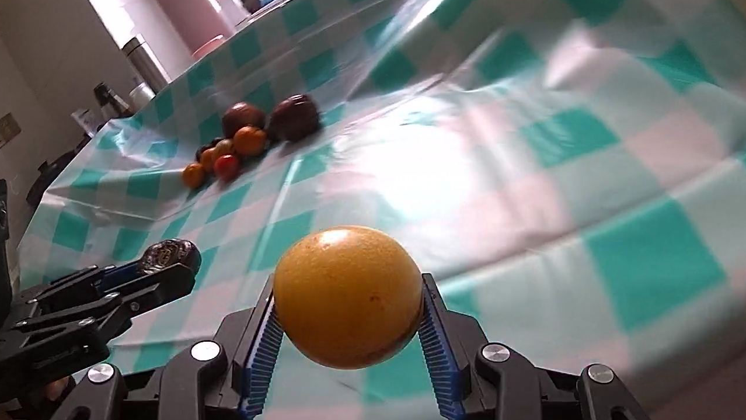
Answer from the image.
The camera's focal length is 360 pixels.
Prompt: Along the viewing direction, how far away is the smooth yellow-orange fruit @ (345, 288), in inches? No need to be exact.
Response: 4 inches

